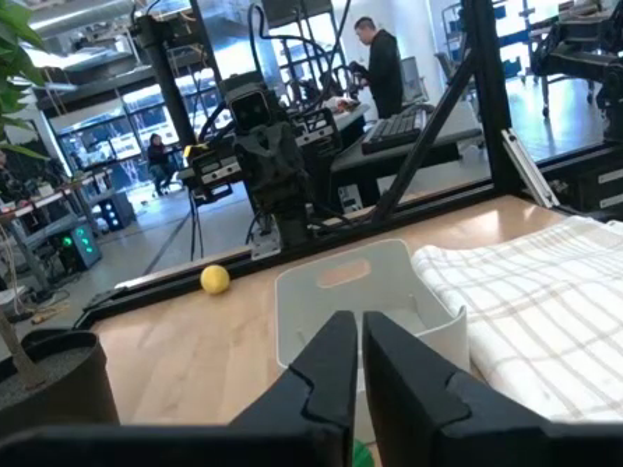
[request] I'm trying to aim at the black pot @ (71, 400) — tell me the sideways and up/down shift. Measure in cm.
[reply] left: 20.8, down: 17.4
[request] please estimate depth for the black pot @ (71, 400)
Measure in cm. Leave out the unit.
[reply] 35.7
